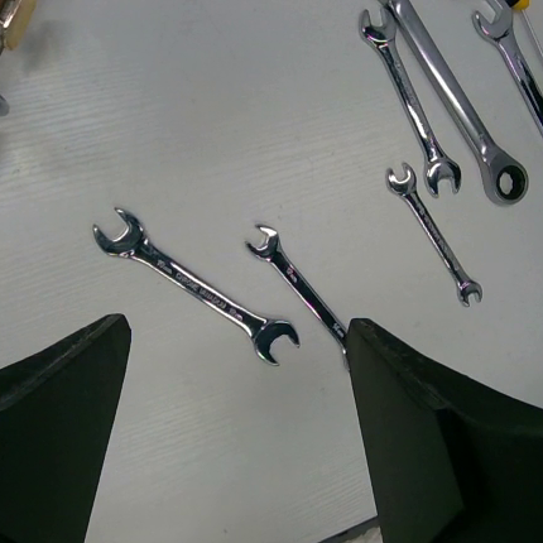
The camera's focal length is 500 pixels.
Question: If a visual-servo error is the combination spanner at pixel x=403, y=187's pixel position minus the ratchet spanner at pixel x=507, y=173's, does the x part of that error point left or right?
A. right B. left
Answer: B

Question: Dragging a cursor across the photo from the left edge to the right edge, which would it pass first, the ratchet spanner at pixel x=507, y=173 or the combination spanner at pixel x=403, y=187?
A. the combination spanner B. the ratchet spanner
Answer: A

